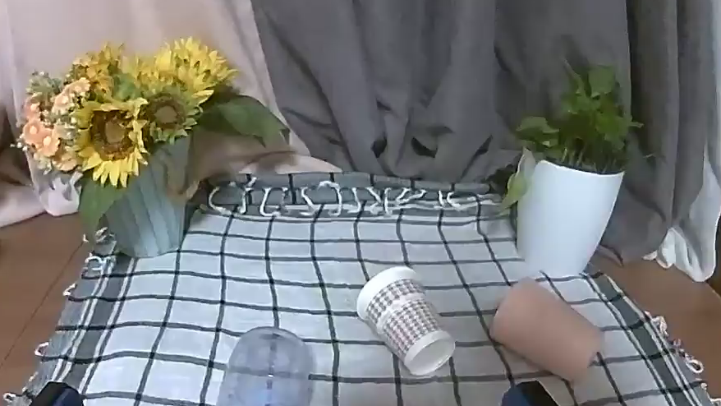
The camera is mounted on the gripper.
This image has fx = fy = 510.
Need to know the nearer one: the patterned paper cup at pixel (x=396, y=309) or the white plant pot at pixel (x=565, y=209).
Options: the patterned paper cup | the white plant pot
the patterned paper cup
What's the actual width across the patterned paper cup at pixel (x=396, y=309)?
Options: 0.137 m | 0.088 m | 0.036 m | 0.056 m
0.056 m
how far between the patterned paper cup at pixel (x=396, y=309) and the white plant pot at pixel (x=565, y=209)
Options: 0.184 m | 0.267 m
0.267 m
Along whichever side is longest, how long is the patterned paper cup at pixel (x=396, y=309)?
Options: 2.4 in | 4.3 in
4.3 in
